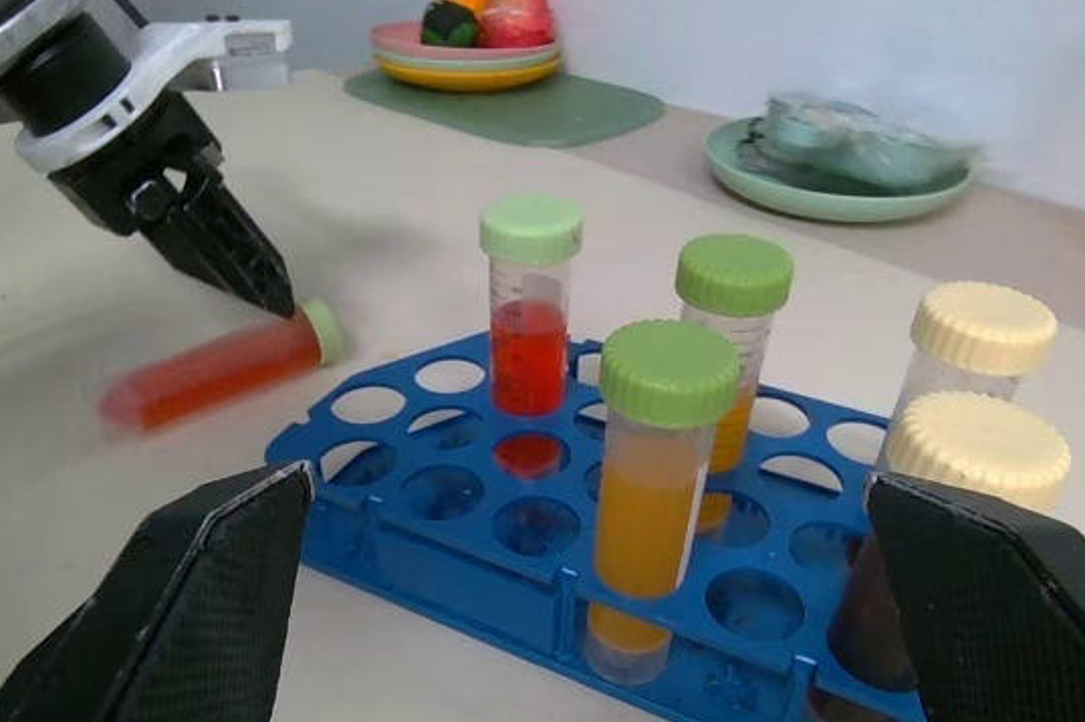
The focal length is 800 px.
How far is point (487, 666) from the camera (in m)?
0.27
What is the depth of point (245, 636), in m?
0.08
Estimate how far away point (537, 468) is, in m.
0.29
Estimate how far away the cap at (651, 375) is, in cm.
18.6
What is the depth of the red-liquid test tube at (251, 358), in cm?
37.7
